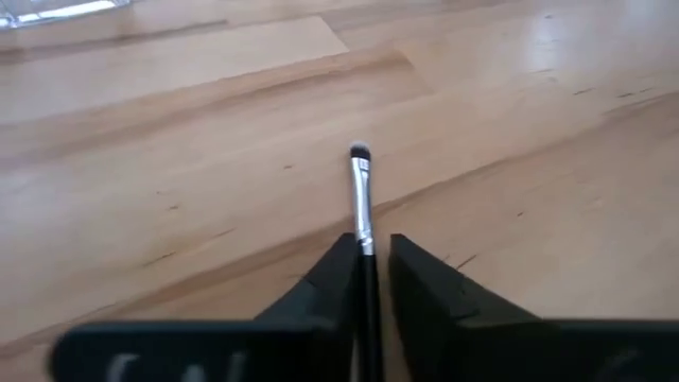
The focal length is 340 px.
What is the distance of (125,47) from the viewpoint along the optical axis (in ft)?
0.439

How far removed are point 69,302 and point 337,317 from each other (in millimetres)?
66

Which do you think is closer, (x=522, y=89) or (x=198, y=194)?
(x=198, y=194)

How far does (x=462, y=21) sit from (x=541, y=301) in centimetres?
12.3

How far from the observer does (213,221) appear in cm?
9.1

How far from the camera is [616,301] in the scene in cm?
8.4

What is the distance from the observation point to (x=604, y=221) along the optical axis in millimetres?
97

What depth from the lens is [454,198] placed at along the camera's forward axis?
97mm

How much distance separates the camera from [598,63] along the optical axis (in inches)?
5.45

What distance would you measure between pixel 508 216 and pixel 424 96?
0.052 meters

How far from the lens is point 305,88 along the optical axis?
12.2 centimetres

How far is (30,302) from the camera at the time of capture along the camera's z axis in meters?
0.079

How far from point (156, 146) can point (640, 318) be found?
13.9 cm

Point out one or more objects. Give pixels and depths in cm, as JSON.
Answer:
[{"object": "thin black makeup brush", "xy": [362, 202], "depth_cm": 9.5}]

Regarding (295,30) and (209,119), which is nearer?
(209,119)

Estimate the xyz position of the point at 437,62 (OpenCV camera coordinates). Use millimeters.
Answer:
(37, -52, 133)

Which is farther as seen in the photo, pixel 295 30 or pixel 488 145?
pixel 295 30

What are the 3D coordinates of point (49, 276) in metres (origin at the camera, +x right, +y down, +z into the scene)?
(-0.071, 0.020, 0.083)
